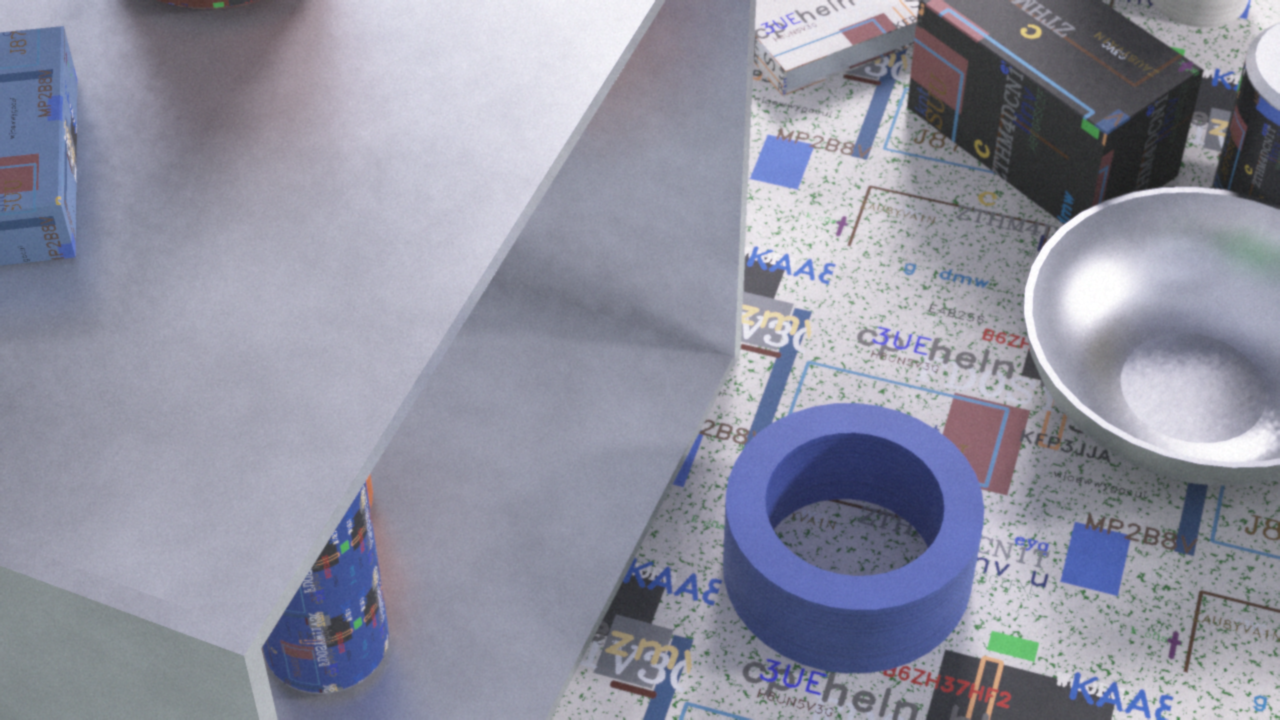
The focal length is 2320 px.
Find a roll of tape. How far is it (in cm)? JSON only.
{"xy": [868, 472], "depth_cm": 102.9}
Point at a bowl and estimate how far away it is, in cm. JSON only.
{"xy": [1166, 331], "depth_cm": 110.5}
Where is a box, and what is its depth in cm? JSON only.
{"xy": [1054, 96], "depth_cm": 111.1}
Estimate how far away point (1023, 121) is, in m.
1.139
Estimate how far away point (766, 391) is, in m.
1.088
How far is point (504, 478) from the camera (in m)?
1.045
